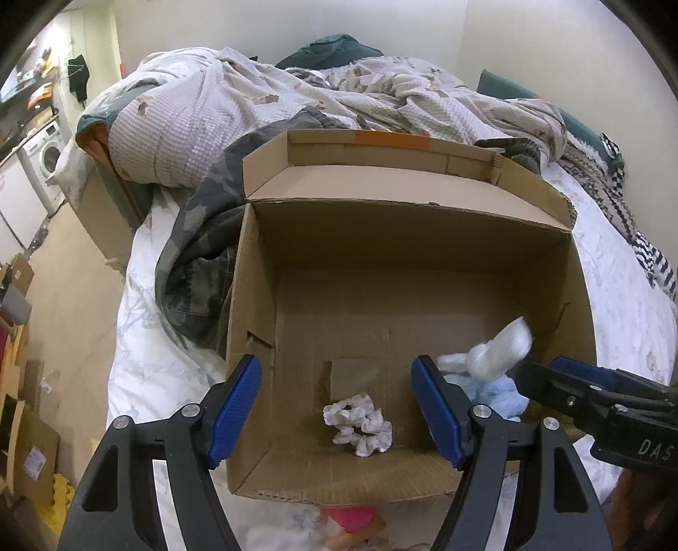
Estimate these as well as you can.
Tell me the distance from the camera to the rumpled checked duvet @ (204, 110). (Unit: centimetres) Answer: 31.2cm.
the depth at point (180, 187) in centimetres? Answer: 36.2cm.
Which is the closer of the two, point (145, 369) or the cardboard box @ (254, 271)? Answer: The cardboard box @ (254, 271).
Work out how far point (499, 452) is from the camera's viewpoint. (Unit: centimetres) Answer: 5.3cm.
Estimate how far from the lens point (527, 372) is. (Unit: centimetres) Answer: 10.6cm.
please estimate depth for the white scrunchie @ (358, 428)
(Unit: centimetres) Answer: 19.1cm.
